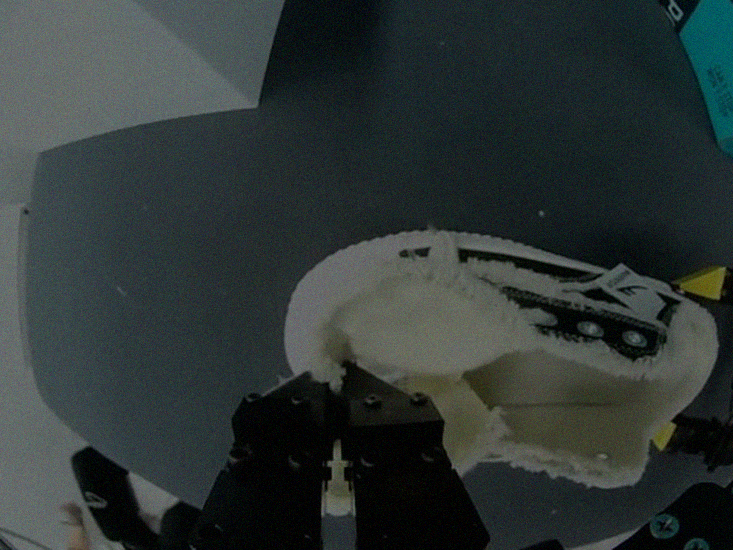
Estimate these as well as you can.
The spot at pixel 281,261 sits 197 millimeters from the camera.
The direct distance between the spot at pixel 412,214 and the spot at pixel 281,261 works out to 84 millimeters.
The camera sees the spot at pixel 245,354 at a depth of 203 millimeters.
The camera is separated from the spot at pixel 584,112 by 164 millimeters.
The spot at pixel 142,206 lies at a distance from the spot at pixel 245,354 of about 148 millimeters.
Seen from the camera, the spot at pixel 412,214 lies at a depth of 184 millimeters.
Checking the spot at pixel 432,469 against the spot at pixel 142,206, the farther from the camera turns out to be the spot at pixel 142,206.
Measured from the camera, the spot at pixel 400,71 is 182 millimeters away.
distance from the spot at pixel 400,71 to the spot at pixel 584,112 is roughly 132 millimeters
